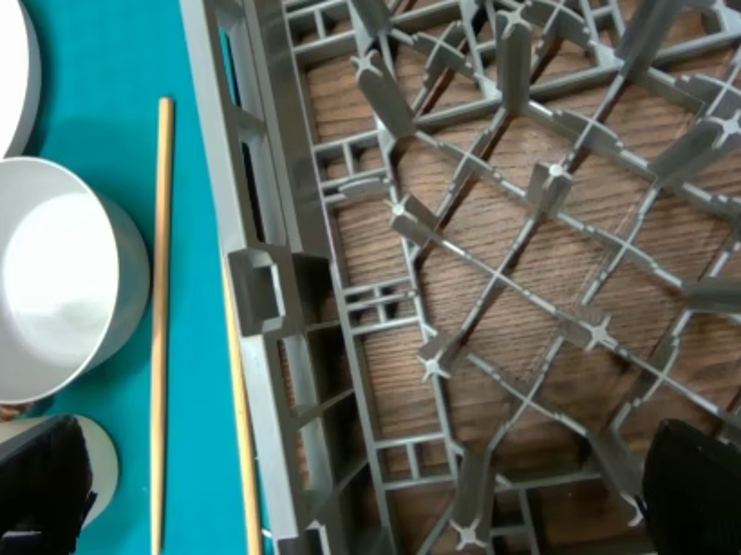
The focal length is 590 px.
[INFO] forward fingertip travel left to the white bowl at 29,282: 214 mm
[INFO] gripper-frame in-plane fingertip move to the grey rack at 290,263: 31 mm left, 38 mm down
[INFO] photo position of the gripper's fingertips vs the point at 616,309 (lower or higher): lower
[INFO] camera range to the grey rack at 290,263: 237 mm
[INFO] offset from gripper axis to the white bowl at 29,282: 190 mm left, 90 mm down
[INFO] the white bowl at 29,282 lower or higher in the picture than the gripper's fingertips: higher
